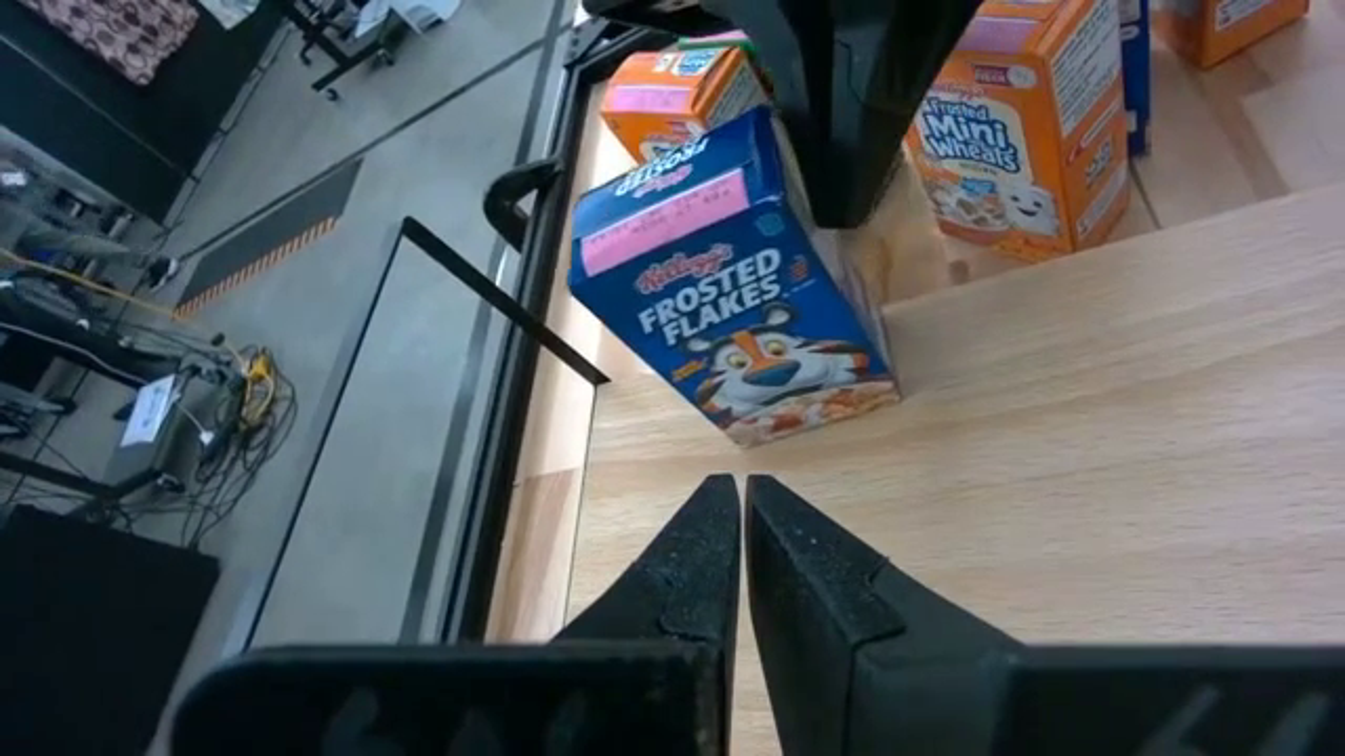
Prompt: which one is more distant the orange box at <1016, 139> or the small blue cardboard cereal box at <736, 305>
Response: The orange box.

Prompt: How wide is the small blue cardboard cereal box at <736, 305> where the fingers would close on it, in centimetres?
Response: Approx. 7.2 cm.

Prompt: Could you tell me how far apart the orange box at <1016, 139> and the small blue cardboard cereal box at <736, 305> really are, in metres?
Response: Approx. 0.130 m.

